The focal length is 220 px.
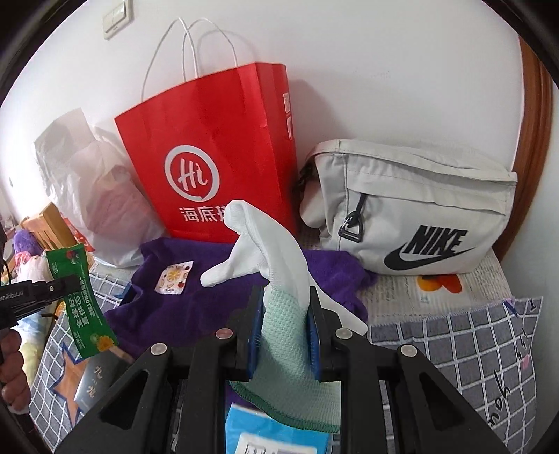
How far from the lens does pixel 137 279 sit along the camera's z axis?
290 millimetres

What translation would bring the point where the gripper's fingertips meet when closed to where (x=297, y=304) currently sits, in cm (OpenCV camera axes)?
(0.5, -0.5, -3.0)

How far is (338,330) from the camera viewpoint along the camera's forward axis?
8.1cm

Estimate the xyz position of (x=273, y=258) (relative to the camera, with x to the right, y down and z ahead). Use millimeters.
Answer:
(-5, 11, 112)

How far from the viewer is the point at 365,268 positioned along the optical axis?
28.3 centimetres

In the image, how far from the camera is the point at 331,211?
0.276 meters

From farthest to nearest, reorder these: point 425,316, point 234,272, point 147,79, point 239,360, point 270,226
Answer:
point 147,79
point 425,316
point 234,272
point 270,226
point 239,360

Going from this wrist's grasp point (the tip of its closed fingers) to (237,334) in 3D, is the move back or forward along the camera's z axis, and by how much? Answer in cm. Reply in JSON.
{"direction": "back", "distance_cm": 5.0}

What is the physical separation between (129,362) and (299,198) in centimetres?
33.0

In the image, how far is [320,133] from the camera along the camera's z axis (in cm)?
30.9

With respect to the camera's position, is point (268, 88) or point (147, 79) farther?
point (147, 79)

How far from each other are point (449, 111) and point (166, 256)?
55.3cm

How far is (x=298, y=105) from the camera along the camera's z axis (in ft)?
0.927

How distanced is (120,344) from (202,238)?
0.214m

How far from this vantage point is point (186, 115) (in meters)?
0.198

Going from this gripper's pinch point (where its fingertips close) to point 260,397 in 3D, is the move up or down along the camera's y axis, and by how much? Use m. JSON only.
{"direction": "down", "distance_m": 0.035}

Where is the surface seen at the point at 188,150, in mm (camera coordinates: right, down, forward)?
(-115, -106, 228)

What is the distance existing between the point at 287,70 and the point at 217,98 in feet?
0.462

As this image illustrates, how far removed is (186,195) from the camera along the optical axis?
27.8cm

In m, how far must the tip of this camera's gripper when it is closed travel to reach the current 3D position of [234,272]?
0.041

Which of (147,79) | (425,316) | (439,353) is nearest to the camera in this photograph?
(439,353)

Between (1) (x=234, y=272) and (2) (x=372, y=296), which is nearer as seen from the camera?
(1) (x=234, y=272)

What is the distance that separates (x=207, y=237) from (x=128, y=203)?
0.545 feet

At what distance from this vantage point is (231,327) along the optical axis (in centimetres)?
8.3

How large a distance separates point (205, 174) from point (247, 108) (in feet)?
0.327

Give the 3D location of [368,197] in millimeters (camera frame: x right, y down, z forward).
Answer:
(99, -48, 237)

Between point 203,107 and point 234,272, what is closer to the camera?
point 234,272
